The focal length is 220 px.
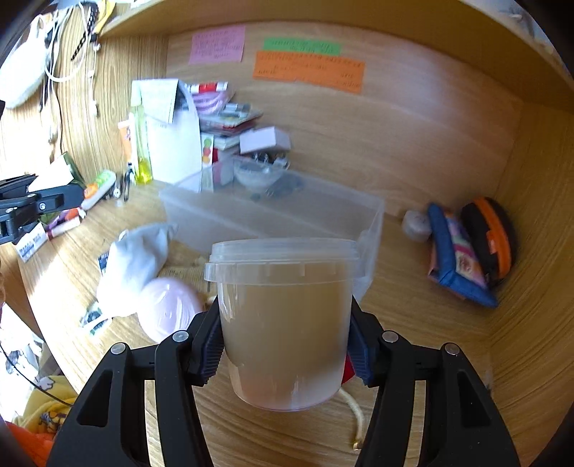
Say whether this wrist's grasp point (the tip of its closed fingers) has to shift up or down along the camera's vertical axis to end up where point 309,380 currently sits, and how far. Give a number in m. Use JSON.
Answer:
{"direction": "down", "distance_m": 0.019}

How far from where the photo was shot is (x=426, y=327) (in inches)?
8.57

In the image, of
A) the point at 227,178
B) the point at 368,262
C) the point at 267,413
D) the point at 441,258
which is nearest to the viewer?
the point at 267,413

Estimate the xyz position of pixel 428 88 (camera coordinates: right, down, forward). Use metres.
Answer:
(0.240, -0.250, 0.245)

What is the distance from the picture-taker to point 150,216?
1.041 ft

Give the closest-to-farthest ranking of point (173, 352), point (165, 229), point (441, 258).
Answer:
point (173, 352)
point (165, 229)
point (441, 258)

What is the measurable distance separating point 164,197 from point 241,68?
31.4 cm

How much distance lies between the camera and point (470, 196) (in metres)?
0.308

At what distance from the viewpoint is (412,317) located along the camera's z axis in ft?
0.750

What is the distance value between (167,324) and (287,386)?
0.124 m

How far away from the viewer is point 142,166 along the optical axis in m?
0.374

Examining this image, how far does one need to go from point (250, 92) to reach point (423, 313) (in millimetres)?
478

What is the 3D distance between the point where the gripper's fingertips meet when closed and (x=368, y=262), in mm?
94

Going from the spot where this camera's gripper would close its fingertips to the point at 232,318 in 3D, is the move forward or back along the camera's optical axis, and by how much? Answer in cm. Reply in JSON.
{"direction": "back", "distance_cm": 5.2}

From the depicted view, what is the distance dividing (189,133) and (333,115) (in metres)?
0.254

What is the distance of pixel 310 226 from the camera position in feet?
1.138

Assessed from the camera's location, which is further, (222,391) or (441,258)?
(441,258)

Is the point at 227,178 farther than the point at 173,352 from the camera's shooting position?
Yes

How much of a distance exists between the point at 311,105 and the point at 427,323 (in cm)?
39.3

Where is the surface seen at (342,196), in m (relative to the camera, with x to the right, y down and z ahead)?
(0.083, -0.060, 0.304)

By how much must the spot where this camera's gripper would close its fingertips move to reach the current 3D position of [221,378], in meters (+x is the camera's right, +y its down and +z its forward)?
(-0.055, 0.085, 0.031)

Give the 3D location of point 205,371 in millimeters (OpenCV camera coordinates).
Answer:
(-27, 46, 64)

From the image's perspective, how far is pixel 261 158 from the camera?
37.4cm

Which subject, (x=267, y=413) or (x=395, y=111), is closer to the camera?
(x=267, y=413)

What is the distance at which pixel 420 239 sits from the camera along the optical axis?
0.347m

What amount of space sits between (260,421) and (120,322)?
172 mm

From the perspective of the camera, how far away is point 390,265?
0.296m
